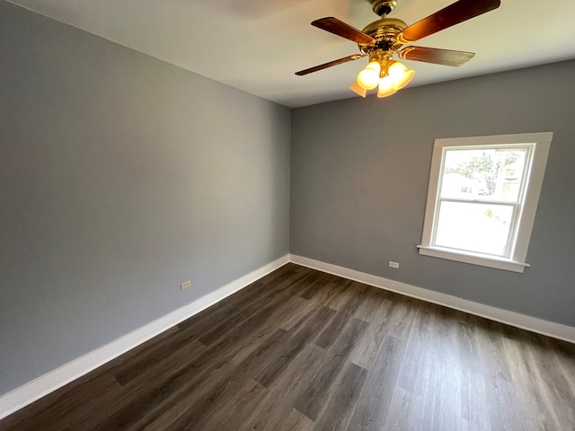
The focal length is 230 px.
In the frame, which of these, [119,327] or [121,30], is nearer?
[121,30]

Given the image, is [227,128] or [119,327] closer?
[119,327]

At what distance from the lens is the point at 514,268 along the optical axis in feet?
7.71

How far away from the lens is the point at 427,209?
275 cm

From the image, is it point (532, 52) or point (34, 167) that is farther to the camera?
point (532, 52)

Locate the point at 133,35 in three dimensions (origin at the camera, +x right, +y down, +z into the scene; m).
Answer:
(-1.14, -1.33, 1.66)

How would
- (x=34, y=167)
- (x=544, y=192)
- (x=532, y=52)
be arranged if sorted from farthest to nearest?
(x=544, y=192) → (x=532, y=52) → (x=34, y=167)

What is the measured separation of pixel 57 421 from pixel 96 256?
3.55 feet

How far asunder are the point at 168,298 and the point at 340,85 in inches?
119

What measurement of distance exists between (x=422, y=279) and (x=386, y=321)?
0.82m

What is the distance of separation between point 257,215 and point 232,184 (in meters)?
0.66

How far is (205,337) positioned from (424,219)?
2.82m

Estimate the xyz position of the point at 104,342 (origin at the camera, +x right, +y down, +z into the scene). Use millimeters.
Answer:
(-1559, 1084, 1925)

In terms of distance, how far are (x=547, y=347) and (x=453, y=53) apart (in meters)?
2.78

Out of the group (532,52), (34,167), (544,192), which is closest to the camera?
(34,167)

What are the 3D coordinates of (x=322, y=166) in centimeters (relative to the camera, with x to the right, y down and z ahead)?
(53, -76, 349)

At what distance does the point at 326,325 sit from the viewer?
8.00 feet

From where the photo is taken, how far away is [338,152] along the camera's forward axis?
3.31 metres

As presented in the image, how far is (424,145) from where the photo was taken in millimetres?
2676

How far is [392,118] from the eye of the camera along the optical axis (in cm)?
283

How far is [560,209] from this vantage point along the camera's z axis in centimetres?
212

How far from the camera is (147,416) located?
153 centimetres

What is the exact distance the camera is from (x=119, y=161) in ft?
6.15
